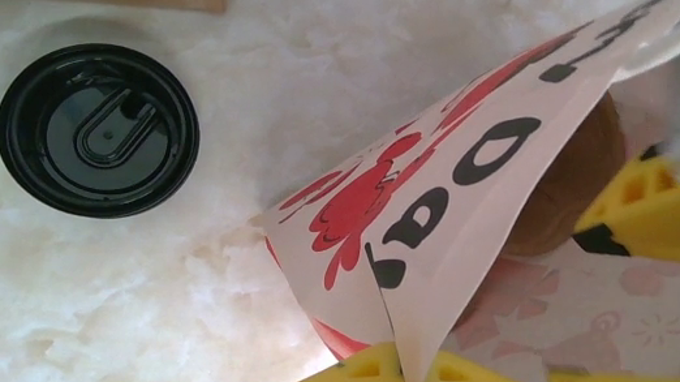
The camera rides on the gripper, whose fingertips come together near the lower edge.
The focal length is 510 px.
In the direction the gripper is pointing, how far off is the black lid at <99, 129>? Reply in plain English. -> 18.9cm ahead.
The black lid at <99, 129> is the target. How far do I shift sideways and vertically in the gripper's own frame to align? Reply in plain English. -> Go 16.8cm left and 2.1cm down.
